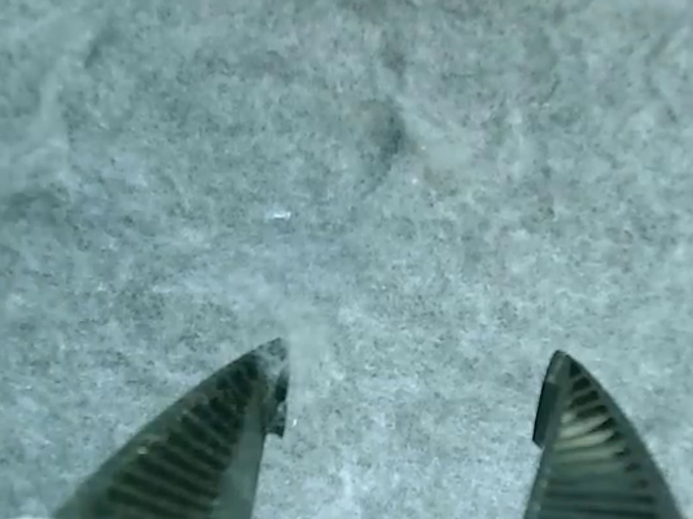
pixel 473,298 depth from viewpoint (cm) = 16.6
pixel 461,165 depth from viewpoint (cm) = 16.7
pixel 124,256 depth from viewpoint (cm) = 15.9
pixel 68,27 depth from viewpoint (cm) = 16.0
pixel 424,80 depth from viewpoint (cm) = 16.7
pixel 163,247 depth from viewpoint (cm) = 16.0
